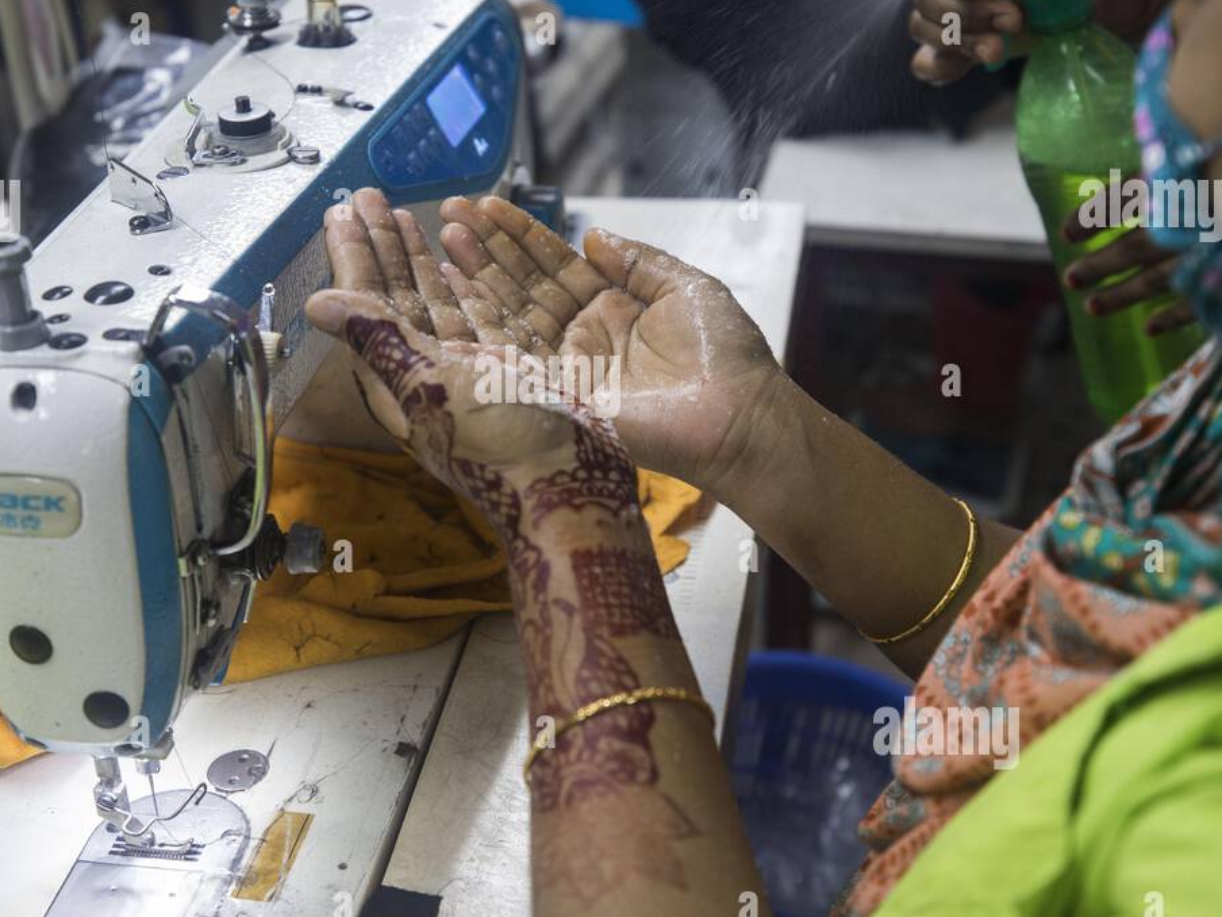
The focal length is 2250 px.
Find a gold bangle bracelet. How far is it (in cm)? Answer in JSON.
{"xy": [611, 705], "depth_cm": 83.6}
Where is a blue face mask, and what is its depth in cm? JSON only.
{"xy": [1186, 162], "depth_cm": 74.5}
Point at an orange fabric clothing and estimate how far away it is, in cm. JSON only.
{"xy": [285, 628], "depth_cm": 101.8}
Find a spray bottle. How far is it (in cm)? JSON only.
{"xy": [1063, 110], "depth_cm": 107.8}
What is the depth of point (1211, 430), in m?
0.797
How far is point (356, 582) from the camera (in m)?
1.030
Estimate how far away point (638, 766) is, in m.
0.828
